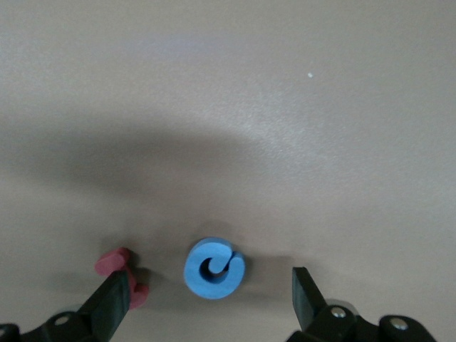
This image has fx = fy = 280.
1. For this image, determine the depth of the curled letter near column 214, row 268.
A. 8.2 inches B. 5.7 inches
B. 5.7 inches
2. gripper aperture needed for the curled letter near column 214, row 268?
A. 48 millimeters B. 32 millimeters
B. 32 millimeters
